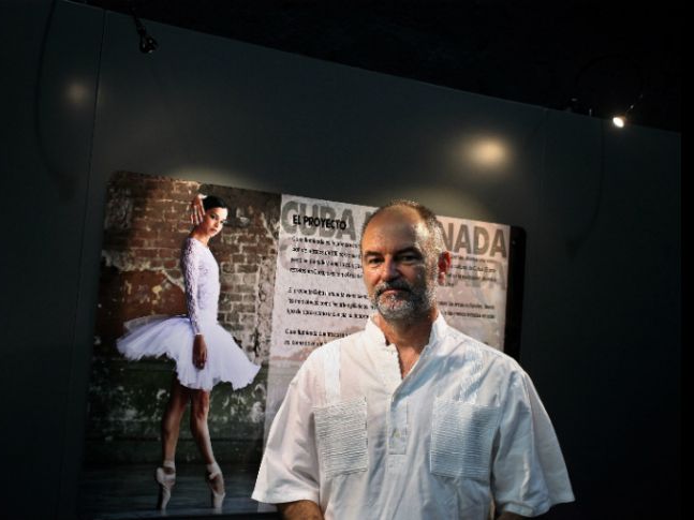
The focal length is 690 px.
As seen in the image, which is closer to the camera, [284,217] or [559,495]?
[559,495]

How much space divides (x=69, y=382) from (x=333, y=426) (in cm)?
96

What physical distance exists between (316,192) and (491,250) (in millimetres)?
872

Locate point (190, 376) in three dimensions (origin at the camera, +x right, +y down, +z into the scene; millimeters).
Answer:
(-585, 436, 2566)

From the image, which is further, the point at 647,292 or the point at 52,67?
the point at 647,292

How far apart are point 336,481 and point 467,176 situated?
1.58 meters

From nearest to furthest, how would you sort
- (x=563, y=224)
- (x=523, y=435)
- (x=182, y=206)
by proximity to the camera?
(x=523, y=435) < (x=182, y=206) < (x=563, y=224)

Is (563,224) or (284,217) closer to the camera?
(284,217)

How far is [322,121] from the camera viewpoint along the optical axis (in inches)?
114

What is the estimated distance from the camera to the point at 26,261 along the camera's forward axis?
7.89 feet

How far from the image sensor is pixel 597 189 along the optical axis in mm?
3455

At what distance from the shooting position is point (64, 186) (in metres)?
2.46

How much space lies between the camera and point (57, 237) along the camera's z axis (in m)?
2.44

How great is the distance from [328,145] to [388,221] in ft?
2.36

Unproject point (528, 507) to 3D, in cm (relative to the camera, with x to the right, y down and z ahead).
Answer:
(55, 75, 210)

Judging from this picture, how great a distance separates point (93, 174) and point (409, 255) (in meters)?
1.19

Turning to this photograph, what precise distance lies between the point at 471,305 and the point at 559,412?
715mm

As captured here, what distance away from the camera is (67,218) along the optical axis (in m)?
2.46

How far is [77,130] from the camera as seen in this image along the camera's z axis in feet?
8.20

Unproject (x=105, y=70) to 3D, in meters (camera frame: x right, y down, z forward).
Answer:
(-0.90, -0.71, 2.56)

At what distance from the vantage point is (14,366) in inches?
92.9

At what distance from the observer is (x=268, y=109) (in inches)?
110

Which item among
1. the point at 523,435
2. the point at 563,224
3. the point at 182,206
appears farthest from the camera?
the point at 563,224
